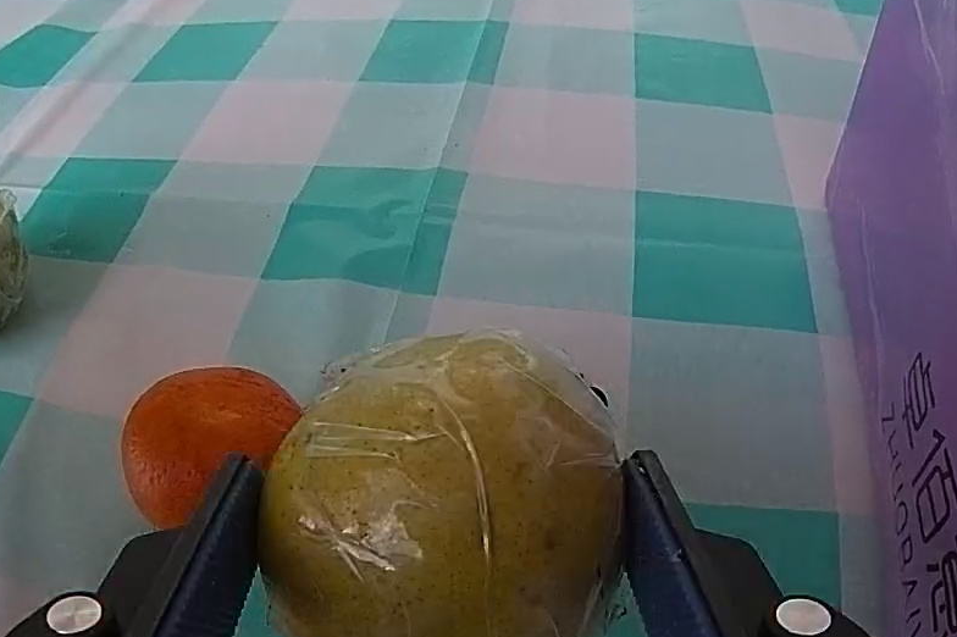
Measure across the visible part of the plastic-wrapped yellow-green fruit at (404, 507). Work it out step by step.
Actual span ≈ 5.2 cm
Edges: (263, 507), (619, 507)
Span in the image = 619 − 263 = 356 px
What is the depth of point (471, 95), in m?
0.289
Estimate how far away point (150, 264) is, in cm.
23.9
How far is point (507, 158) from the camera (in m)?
0.260
